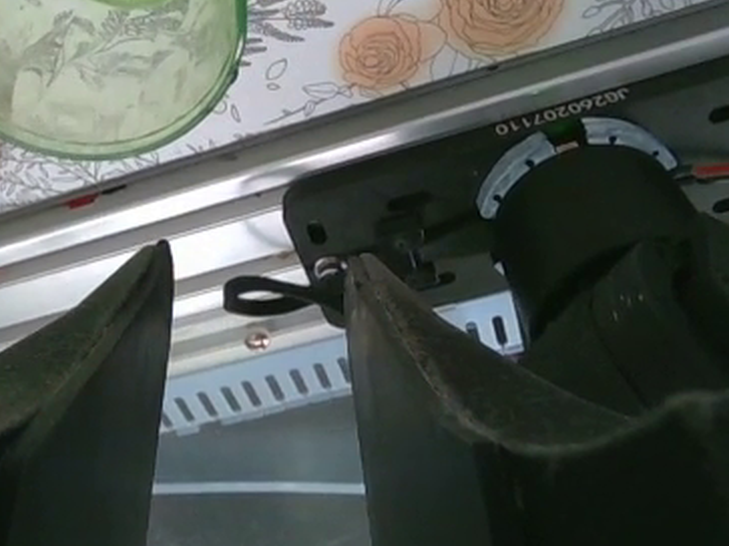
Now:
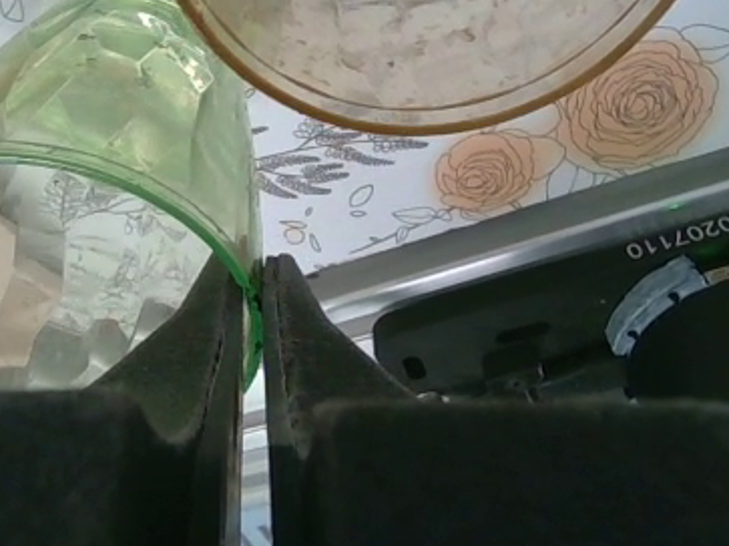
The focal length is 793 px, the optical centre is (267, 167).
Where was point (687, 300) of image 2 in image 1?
[540, 166]
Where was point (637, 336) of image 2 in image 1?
[500, 199]
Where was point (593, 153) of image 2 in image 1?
[468, 40]
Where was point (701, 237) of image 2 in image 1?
[555, 118]
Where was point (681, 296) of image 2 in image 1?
[535, 162]
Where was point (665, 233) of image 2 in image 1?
[526, 115]
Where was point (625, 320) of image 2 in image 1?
[491, 185]
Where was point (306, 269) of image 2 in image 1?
[227, 139]
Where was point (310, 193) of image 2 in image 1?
hidden
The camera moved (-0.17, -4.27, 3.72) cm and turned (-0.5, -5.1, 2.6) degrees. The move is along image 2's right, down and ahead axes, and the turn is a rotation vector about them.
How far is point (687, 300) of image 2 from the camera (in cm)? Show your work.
In image 1: (540, 166)
Lens distortion: small
With the camera's turn undone = (540, 166) rotated by (0.5, 5.1, -2.6) degrees = (621, 144)
Parallax in y = 144 - 300 = -156 px
Pixels from centre = 144 - 167 = -23 px
Depth = (focal length * move down - pixels from centre * move ahead) / parallax = (793 * (-4.27) - (-23) * 3.72) / (-156) = (-3386.11 - (-85.56)) / (-156) = -3300.55 / (-156) = 21.2 cm
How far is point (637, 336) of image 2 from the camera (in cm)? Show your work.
In image 1: (500, 199)
Lens distortion: small
With the camera's turn undone = (500, 199) rotated by (0.5, 5.1, -2.6) degrees = (580, 180)
Parallax in y = 180 - 336 = -156 px
Pixels from centre = 180 - 167 = 13 px
Depth = (focal length * move down - pixels from centre * move ahead) / parallax = (793 * (-4.27) - 13 * 3.72) / (-156) = (-3386.11 - 48.36) / (-156) = -3434.47 / (-156) = 22.0 cm
